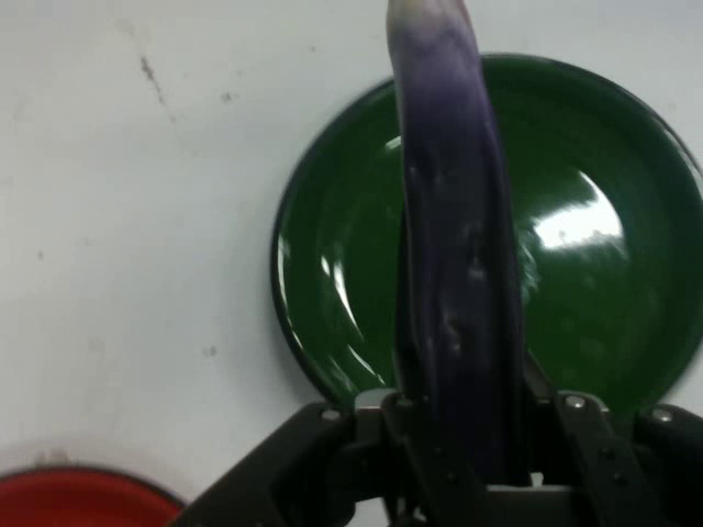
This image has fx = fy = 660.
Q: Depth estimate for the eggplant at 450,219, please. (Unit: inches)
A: about 6.0 inches
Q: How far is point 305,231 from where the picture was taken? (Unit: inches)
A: about 14.5 inches
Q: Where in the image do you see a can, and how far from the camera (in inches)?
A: not in view
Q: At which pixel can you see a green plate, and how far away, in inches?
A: 593,296, 13.8 inches
